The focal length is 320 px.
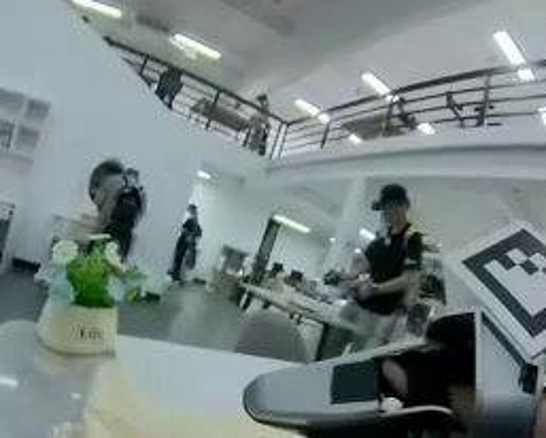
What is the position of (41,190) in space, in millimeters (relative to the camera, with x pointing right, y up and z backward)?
(-2485, 423, -2979)

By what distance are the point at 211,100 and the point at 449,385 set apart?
249.92 inches

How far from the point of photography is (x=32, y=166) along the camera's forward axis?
2.845 metres

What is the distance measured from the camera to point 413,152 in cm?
368.1

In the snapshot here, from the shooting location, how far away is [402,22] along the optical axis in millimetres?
4772

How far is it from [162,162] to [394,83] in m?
5.103

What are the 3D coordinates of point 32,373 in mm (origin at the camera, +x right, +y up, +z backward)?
(-290, -185, -291)

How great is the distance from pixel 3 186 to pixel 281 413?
3.860 meters

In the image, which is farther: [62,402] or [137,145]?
[137,145]

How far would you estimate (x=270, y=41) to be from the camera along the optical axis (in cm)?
762.7

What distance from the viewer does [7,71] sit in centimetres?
271.2

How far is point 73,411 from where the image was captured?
0.261m

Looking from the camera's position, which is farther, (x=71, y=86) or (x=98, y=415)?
(x=71, y=86)

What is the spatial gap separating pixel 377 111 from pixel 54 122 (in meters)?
4.365

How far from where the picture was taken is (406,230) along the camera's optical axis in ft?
7.577

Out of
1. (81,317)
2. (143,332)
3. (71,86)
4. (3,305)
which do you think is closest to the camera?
(81,317)

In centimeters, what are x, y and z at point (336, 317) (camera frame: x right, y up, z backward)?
(45.7, -66.3, -220.1)

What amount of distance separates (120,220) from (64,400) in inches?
111.31

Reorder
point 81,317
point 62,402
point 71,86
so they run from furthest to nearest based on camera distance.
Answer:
1. point 71,86
2. point 81,317
3. point 62,402

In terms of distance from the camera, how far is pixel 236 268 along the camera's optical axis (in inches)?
273.70

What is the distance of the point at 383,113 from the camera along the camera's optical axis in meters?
4.760

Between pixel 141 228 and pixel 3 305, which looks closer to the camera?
pixel 3 305

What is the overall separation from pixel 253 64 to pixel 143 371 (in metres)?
9.113
